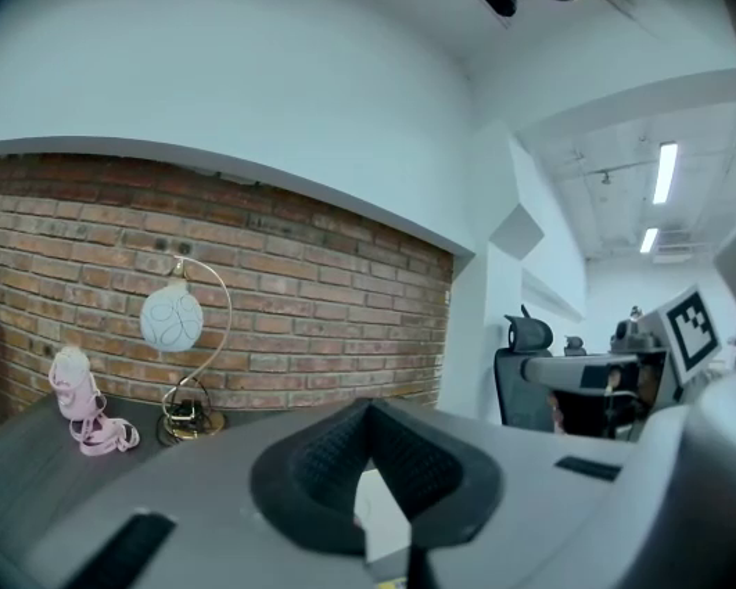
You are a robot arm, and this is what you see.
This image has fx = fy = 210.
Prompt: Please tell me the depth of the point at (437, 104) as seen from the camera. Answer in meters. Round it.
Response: 0.81 meters

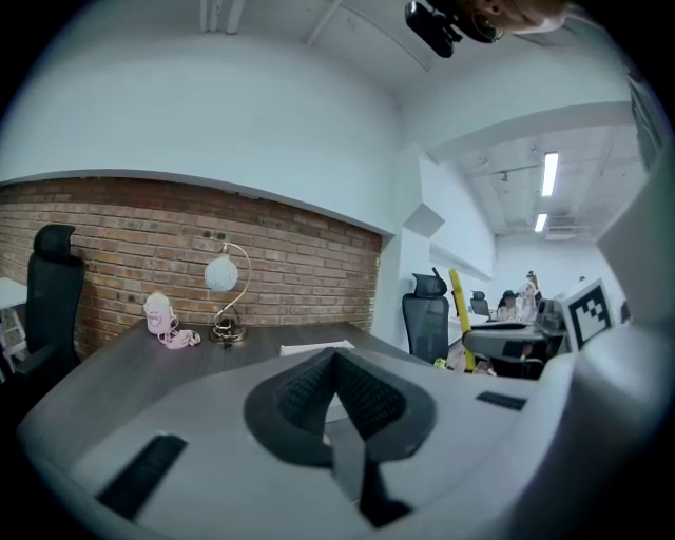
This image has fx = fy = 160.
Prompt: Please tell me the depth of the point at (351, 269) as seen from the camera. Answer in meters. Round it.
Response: 1.08 meters

